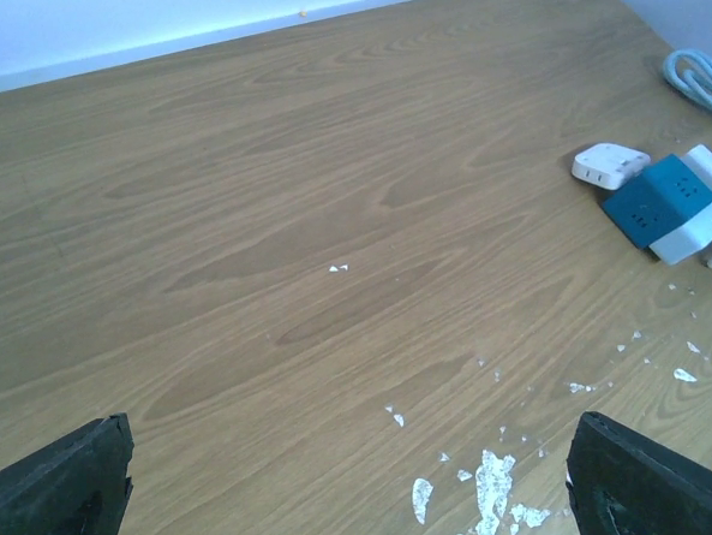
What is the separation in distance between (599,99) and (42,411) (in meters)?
0.641

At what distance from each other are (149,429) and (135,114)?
0.258m

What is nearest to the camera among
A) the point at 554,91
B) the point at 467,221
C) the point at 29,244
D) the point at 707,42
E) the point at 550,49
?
the point at 29,244

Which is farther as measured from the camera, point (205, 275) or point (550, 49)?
point (550, 49)

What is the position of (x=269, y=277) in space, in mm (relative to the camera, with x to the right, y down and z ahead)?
(-66, 7, 356)

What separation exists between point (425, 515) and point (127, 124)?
14.78 inches

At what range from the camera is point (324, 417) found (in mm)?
319

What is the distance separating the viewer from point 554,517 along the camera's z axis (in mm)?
328

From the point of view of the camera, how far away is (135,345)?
30.8 cm

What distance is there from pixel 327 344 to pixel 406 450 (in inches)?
3.61

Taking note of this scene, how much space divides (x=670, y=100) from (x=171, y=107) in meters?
0.609

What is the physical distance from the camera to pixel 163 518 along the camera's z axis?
0.268m

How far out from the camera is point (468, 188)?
0.452 m

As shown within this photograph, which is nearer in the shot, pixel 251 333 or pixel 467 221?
pixel 251 333

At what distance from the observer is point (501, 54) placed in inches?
22.32

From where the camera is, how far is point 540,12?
635 millimetres

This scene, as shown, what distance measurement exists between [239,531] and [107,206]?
24.6 centimetres

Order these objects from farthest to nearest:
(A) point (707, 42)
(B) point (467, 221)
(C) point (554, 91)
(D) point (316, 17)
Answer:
(A) point (707, 42), (C) point (554, 91), (D) point (316, 17), (B) point (467, 221)

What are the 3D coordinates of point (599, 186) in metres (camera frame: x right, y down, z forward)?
(0.257, -0.085, 0.502)

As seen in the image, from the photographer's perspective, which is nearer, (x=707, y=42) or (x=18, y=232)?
(x=18, y=232)

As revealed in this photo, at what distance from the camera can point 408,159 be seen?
44.9 centimetres

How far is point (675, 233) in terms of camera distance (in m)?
0.437

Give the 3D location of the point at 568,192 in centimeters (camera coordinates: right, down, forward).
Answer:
(21.7, -7.6, 48.6)
